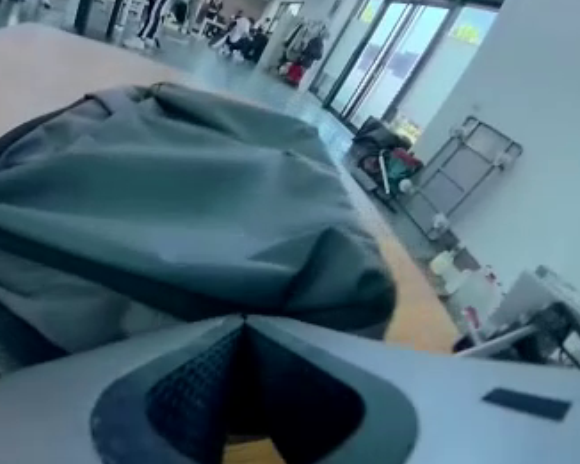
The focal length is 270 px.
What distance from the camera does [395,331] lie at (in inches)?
13.98

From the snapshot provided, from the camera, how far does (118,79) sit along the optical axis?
0.437 meters

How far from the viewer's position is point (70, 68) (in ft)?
1.194

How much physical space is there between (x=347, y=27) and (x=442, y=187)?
4162 millimetres

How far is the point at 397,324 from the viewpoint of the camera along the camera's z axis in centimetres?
36.6

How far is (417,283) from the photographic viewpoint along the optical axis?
47.6 centimetres

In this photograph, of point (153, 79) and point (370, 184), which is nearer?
point (153, 79)

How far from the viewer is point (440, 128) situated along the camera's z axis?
8.375 feet

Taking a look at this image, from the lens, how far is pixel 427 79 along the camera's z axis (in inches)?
121.21

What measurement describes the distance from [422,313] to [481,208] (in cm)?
221.0

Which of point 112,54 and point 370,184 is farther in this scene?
point 370,184

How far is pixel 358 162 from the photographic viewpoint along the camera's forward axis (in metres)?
2.953

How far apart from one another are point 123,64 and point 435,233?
2549mm

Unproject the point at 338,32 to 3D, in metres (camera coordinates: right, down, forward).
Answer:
(1.132, -3.898, 4.499)

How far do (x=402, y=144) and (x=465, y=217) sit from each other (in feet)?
3.548

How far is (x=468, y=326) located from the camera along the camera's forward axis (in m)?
1.913

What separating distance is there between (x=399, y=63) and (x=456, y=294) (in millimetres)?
3280

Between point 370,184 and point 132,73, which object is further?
point 370,184

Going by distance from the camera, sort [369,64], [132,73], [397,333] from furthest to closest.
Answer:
1. [369,64]
2. [132,73]
3. [397,333]

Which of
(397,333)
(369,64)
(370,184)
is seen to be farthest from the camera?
(369,64)

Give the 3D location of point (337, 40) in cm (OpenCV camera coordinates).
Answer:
(109.6, -379.6, 460.1)

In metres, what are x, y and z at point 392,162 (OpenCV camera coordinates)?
(1.044, -0.668, 2.622)

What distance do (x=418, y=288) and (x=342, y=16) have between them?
5791mm
